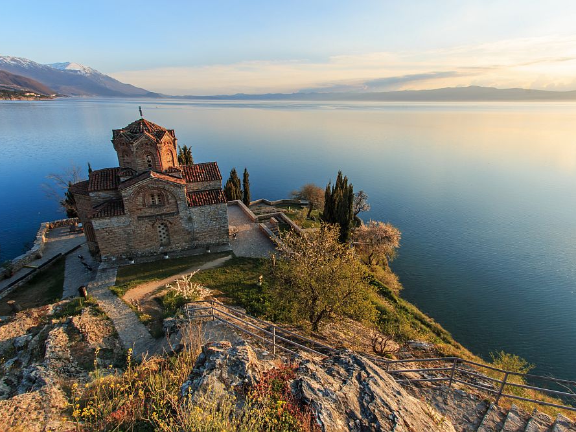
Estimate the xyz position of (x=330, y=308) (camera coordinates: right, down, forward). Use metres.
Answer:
(2.10, 4.55, 14.52)

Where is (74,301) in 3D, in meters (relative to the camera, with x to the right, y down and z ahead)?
(-11.23, 4.52, 15.90)

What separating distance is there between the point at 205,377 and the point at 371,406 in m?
3.83

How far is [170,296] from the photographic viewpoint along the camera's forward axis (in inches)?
646

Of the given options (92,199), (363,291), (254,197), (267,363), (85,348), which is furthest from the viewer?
(254,197)

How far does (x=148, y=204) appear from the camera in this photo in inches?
797

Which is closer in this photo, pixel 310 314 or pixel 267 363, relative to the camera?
pixel 267 363

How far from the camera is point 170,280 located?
18.9 metres

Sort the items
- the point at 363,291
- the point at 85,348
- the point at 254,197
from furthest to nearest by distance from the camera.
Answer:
1. the point at 254,197
2. the point at 363,291
3. the point at 85,348

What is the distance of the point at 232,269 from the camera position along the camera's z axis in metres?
20.3

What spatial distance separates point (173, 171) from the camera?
72.1 ft

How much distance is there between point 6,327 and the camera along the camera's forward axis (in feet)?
44.5

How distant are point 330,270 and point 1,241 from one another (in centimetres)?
3578

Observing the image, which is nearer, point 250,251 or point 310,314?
point 310,314

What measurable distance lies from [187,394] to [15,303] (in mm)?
18452

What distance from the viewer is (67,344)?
39.6ft

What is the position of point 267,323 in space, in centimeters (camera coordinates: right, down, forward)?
(-80, 420, 1159)

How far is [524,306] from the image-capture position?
2469 cm

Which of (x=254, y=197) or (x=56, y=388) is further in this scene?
(x=254, y=197)

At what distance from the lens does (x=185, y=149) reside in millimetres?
39524

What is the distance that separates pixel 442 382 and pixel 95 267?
74.3ft

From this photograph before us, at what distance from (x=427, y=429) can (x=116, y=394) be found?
24.4ft

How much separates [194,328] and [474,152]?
86532 millimetres
